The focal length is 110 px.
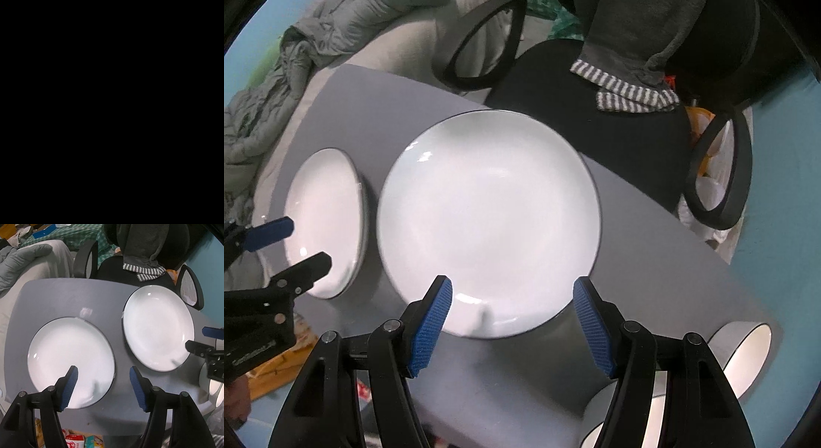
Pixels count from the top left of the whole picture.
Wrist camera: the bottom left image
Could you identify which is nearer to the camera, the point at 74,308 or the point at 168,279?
the point at 74,308

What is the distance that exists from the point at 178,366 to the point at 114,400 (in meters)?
0.148

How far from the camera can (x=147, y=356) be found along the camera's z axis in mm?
187

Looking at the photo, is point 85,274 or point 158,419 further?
point 85,274

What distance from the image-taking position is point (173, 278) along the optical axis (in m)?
0.650

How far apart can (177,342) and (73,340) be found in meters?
0.221

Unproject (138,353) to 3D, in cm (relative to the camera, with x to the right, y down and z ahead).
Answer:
(4.6, 2.9, 17.6)

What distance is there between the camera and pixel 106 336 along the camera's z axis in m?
0.208

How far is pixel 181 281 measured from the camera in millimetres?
469

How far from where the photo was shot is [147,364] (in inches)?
6.58

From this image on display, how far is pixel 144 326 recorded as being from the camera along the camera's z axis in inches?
7.94

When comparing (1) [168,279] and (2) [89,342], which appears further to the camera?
(1) [168,279]

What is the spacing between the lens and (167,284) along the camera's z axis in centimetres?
49.9

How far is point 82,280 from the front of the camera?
221 millimetres

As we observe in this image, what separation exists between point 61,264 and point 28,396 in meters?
0.977

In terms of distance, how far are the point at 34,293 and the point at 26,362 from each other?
176 millimetres

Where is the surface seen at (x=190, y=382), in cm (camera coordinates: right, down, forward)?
(22.2, 12.3, 21.5)

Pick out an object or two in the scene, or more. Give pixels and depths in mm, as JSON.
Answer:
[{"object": "grey bench", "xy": [62, 296], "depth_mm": 211}]
